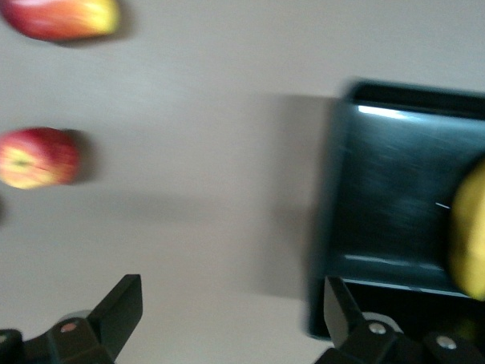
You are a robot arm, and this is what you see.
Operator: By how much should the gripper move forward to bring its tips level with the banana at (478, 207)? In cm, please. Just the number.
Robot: 16.4
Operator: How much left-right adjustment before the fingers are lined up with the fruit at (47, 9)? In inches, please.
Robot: left: 7.4
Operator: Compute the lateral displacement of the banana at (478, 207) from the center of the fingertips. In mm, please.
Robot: right: 250
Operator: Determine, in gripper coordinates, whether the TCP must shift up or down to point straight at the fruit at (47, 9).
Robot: up
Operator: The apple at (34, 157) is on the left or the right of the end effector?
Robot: left
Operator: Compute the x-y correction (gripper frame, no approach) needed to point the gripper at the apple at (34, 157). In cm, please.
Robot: left: 21.4; up: 6.7
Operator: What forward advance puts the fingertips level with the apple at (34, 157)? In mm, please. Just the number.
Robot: 158
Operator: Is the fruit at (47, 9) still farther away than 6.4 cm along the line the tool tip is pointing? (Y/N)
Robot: Y
